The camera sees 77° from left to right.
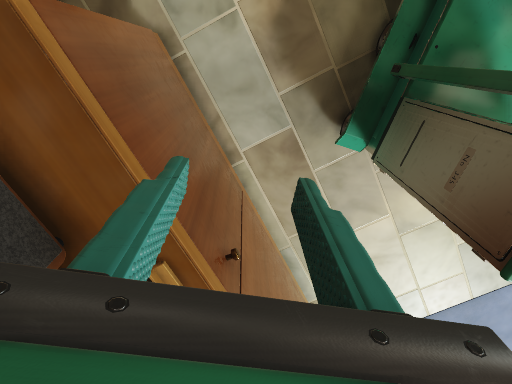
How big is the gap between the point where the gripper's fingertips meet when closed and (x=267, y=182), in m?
1.008

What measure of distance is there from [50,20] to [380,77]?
2.726 feet

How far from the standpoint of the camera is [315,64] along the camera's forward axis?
1.059m

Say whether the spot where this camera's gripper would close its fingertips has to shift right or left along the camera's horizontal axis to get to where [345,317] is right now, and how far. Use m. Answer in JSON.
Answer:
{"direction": "right", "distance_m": 0.031}

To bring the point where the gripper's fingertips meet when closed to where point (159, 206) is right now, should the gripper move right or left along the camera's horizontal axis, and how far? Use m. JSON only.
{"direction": "left", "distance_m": 0.031}

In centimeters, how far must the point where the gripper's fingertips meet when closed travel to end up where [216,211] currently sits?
51.4

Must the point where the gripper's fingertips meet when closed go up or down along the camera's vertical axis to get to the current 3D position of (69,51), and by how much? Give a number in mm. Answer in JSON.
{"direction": "up", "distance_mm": 179}

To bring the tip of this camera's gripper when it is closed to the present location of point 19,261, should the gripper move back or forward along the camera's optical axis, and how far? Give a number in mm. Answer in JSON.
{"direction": "forward", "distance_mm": 164}

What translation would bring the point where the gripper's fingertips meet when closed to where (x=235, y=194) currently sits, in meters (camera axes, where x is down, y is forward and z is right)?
(0.012, 0.768, -0.053)

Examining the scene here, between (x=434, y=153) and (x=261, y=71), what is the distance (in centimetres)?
61.4

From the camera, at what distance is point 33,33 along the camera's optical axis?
0.363 m

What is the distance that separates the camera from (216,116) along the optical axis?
1113 millimetres

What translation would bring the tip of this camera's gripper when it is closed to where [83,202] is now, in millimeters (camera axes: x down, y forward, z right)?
(19, 236, -229)

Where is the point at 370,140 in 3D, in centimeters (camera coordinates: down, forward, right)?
(-16.3, 101.6, 36.2)

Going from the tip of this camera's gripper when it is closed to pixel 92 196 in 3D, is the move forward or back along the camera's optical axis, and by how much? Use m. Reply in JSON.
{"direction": "forward", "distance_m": 0.233}

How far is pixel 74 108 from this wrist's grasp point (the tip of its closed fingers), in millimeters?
301

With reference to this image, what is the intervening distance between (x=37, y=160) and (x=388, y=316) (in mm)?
470

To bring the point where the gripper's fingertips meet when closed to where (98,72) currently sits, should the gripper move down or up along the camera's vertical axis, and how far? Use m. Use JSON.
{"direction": "up", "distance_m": 0.171}

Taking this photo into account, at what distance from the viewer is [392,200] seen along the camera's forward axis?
1.260 metres

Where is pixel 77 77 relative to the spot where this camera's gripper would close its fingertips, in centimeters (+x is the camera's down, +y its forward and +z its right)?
(-13.9, 19.6, -21.5)
